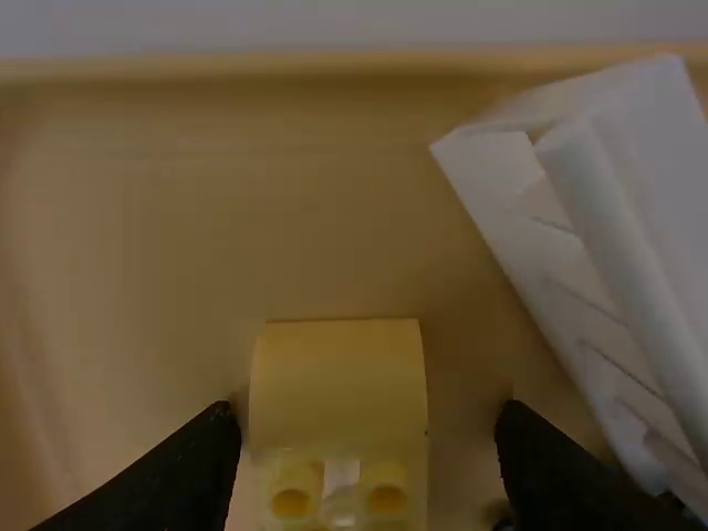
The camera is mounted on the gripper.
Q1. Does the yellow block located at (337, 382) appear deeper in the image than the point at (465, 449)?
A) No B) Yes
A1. A

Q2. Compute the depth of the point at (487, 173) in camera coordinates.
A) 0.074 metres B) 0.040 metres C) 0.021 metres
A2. A

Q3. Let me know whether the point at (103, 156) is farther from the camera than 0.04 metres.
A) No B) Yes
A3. B

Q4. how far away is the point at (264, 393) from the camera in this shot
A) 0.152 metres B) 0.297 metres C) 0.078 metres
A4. C

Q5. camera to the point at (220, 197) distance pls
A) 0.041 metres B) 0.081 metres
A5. B

